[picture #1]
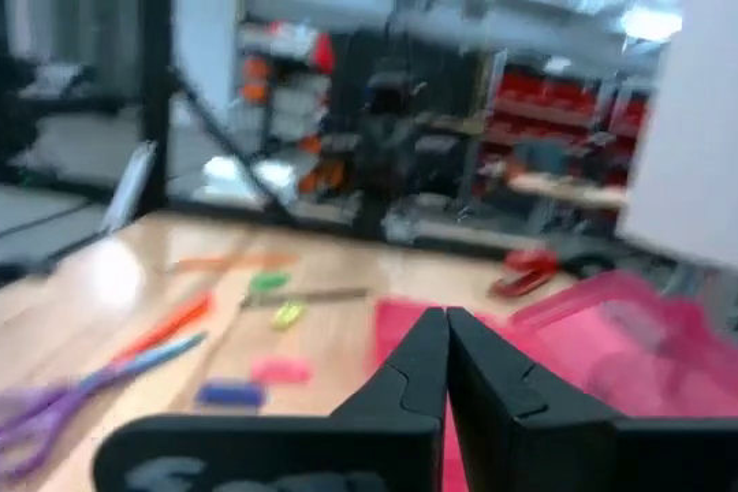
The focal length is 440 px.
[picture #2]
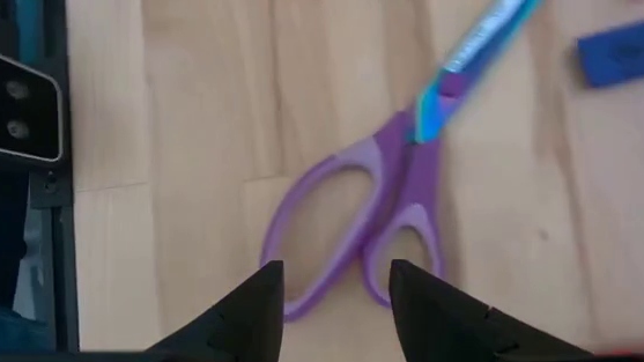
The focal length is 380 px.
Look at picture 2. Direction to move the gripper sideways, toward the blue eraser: right.
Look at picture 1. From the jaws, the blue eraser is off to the left as seen in the photo.
